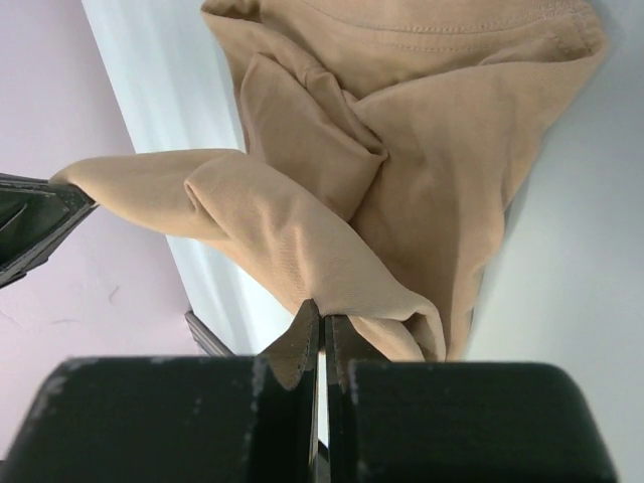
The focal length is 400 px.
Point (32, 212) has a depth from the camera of twenty-three centimetres.
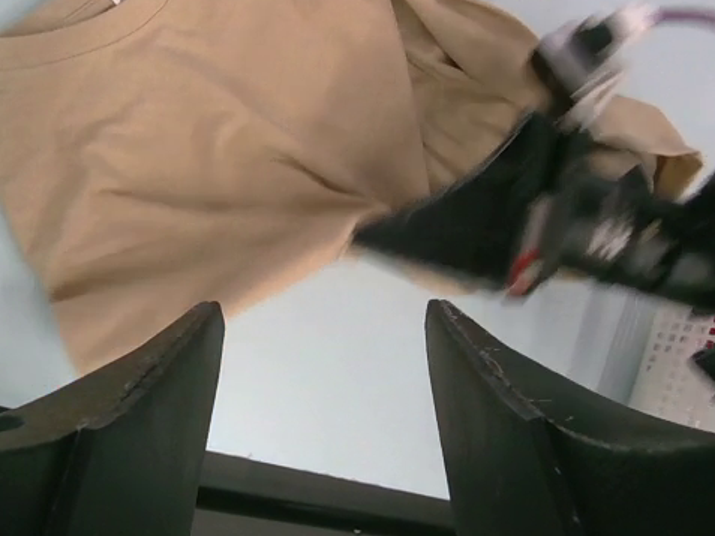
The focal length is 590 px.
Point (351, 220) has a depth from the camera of forty centimetres.
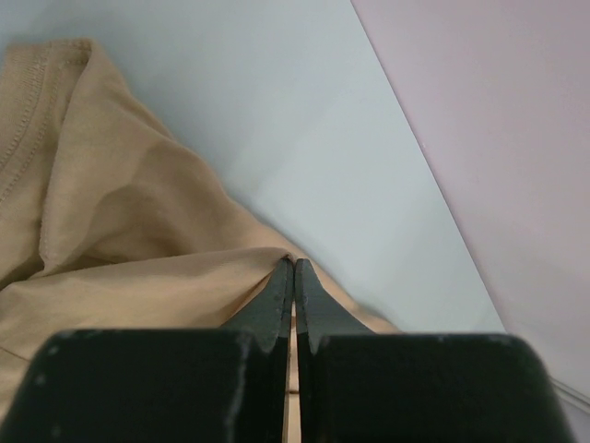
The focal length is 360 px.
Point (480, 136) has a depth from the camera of twenty-nine centimetres.
